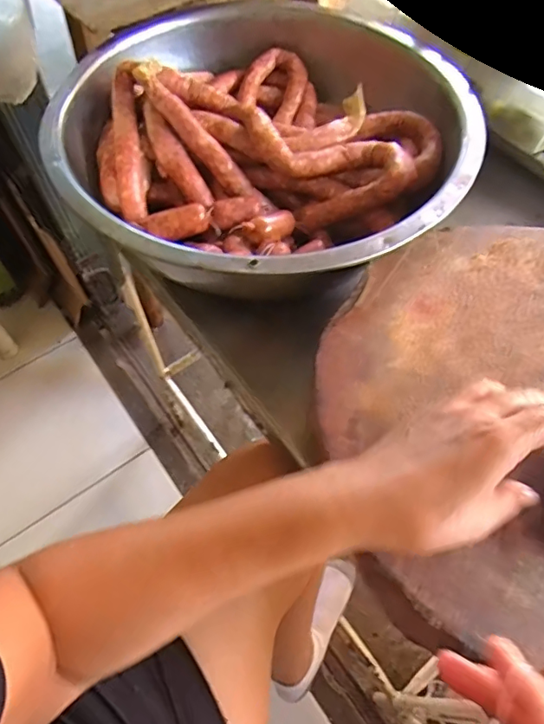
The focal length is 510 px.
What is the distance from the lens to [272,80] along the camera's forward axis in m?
0.69

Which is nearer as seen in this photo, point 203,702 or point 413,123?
point 203,702

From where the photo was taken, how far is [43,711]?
0.937 ft

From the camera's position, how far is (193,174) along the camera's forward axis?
0.58m

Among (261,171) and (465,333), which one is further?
(261,171)

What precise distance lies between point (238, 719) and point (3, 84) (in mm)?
856

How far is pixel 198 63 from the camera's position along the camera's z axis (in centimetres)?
68.6

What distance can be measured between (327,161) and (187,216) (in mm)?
170

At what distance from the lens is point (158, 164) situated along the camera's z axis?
22.34 inches

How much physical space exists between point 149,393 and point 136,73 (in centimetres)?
86.1

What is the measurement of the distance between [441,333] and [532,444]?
0.16 meters

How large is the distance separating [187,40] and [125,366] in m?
0.82

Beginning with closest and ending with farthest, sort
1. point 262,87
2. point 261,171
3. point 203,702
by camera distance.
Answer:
point 203,702 → point 261,171 → point 262,87

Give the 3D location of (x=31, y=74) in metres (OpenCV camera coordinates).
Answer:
(-0.361, -0.431, 0.770)

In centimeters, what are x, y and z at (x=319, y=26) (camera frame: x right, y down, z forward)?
(6.4, -45.3, 69.8)

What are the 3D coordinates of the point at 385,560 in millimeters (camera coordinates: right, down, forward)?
(75, 130, 336)

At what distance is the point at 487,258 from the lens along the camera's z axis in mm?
486

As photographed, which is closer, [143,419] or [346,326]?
[346,326]

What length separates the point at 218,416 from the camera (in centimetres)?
126.8

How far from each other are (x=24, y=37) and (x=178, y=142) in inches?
13.80

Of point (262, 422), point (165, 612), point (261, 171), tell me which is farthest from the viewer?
point (261, 171)

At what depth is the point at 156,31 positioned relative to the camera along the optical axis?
0.66 metres

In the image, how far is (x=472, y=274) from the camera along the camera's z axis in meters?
0.47
